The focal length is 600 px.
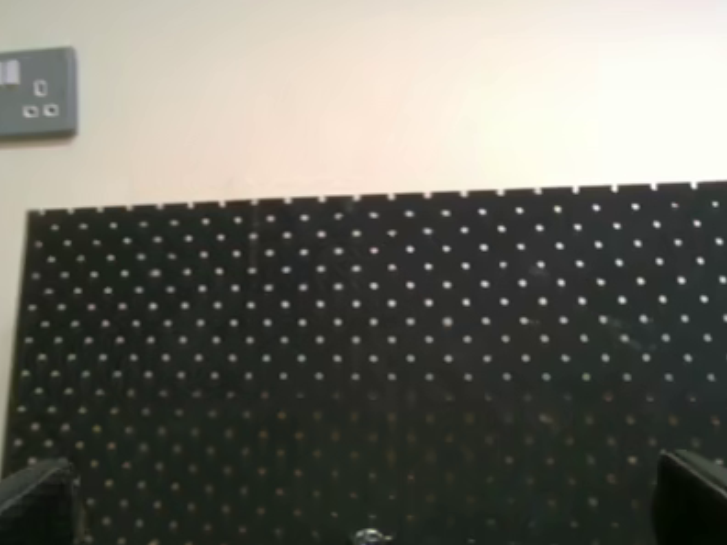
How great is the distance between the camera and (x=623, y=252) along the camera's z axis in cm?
40.2

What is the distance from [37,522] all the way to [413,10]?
446mm

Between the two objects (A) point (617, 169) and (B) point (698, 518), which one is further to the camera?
(A) point (617, 169)

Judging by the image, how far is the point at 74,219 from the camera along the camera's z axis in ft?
1.44

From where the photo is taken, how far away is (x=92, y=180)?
45.4cm

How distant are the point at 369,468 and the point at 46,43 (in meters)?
0.42

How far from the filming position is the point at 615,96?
17.14 inches

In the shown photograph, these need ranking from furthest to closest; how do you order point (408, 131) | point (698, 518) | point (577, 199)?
1. point (408, 131)
2. point (577, 199)
3. point (698, 518)

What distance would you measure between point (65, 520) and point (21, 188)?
1.428ft

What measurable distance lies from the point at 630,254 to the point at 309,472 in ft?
0.85

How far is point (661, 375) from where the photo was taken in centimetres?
38.5

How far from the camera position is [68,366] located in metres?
0.42

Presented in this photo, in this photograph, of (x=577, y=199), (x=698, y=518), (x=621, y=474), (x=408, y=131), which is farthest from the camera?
(x=408, y=131)

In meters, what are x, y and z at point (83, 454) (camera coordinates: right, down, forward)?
(-0.195, 0.127, 0.408)

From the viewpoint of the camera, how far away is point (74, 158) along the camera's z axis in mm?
458

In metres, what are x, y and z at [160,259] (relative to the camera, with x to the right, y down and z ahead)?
(-0.146, -0.009, 0.424)

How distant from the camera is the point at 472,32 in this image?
0.45 meters

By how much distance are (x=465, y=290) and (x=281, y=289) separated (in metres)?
0.13

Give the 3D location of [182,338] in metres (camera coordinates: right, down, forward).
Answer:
(-0.126, 0.046, 0.413)

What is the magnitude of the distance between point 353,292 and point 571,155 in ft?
0.61

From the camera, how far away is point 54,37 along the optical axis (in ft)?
1.55

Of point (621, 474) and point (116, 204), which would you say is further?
point (116, 204)
